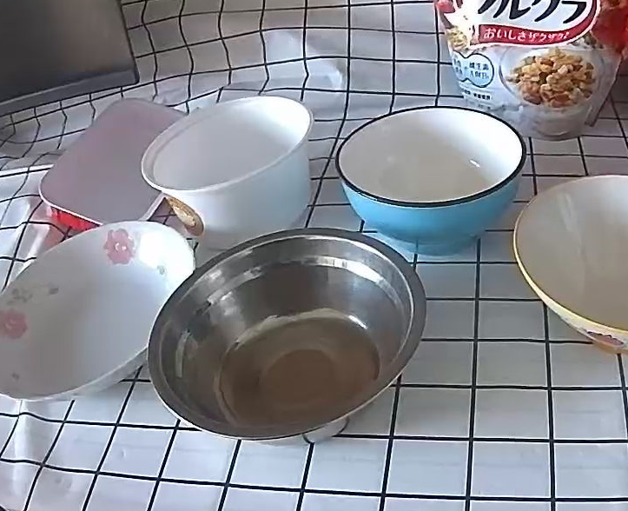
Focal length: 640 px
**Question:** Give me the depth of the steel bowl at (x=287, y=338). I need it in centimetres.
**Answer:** ~44.5cm

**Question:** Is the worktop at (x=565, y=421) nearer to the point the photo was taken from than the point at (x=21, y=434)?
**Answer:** Yes

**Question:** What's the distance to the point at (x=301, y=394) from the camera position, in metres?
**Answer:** ~0.410m

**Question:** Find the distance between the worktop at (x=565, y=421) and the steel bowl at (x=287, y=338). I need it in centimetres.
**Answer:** ~19.4cm

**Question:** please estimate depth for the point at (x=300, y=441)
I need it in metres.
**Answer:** ~0.402m

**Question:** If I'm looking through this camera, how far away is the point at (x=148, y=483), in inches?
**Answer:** ~15.9in

